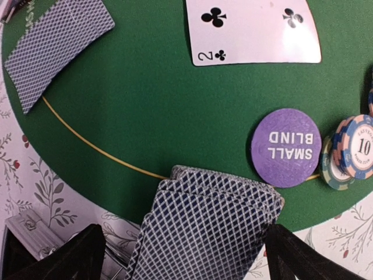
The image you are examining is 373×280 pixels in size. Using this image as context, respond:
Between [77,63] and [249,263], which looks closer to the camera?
[249,263]

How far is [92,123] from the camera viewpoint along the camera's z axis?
0.12 m

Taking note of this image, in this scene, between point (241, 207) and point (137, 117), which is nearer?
point (241, 207)

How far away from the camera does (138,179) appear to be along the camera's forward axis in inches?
4.64

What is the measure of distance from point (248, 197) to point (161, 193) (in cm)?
4.5

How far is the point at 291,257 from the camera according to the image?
6.5cm

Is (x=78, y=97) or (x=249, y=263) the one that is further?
(x=78, y=97)

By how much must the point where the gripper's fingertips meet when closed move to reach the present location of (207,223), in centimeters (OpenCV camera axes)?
(1.1, -0.6, 0.4)

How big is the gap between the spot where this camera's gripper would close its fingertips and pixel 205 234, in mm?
11

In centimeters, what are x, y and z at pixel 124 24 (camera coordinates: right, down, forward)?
(-4.1, -7.6, 11.5)

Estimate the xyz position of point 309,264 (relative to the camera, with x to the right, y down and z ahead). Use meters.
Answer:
(0.046, 0.047, 0.053)

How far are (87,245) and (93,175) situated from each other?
0.06 metres

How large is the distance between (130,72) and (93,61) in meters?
0.03

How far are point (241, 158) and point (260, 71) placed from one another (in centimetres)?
5.3

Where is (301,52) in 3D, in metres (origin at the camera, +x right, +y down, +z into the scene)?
(0.073, -0.053, 0.103)

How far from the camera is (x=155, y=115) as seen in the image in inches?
4.53

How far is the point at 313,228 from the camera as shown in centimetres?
10.9

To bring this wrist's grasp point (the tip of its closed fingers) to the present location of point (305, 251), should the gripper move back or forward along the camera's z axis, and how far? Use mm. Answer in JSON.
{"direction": "back", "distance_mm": 33}

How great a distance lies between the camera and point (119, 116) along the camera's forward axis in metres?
0.12

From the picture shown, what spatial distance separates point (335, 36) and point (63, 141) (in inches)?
8.16

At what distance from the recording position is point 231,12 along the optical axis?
10.6cm

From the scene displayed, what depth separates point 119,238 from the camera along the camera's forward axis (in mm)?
123

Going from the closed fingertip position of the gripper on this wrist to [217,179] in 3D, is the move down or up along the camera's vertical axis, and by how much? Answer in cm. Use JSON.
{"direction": "up", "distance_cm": 3.0}

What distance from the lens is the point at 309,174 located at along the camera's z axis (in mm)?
103

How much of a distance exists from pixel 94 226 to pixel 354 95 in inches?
7.10
